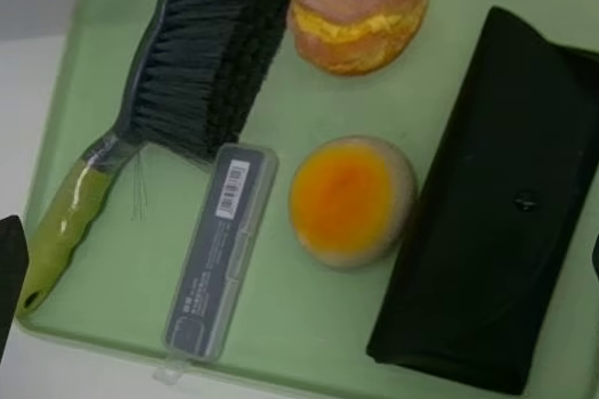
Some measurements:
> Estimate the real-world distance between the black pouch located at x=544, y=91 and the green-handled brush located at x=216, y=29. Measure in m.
Just about 0.181 m.
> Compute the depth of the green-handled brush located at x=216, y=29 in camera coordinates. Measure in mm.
414 mm from the camera.
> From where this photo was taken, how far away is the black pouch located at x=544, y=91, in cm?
Somewhere near 33.0 cm.
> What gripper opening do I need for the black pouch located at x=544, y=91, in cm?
About 6.7 cm, judging by the image.
